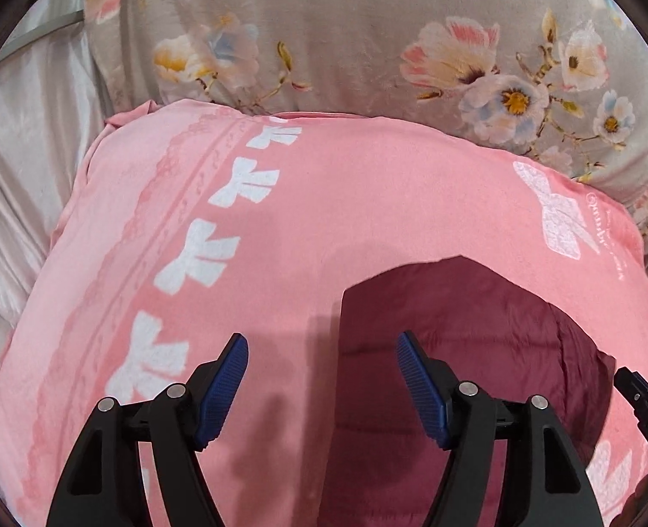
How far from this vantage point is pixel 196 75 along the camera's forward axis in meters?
0.42

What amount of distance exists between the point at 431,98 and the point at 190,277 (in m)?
0.52

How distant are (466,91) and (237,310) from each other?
54.0 cm

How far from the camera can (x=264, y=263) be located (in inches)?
12.15

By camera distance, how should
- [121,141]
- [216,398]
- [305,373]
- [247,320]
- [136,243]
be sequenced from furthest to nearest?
1. [121,141]
2. [136,243]
3. [247,320]
4. [305,373]
5. [216,398]

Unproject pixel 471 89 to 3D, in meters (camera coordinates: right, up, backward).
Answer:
(0.282, 0.337, -0.369)

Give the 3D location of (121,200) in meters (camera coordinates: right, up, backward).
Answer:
(-0.343, 0.109, -0.344)

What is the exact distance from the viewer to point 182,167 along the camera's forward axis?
14.99 inches

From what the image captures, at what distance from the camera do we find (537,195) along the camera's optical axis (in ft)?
1.34

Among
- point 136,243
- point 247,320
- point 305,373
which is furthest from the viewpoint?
point 136,243

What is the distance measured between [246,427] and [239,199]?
306 mm

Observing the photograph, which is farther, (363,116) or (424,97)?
(363,116)

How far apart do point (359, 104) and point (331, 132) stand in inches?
3.77

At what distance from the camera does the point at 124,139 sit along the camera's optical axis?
382mm

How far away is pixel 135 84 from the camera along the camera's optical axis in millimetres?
401

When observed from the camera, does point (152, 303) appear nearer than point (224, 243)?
Yes

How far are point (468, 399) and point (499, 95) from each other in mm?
566

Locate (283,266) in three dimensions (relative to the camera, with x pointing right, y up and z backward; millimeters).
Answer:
(-47, -3, -307)

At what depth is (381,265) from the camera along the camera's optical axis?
1.021 ft

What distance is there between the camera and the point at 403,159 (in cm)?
41.9

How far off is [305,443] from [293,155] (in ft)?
1.38

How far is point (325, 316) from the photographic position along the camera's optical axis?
268 mm

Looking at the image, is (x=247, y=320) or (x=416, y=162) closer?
(x=247, y=320)
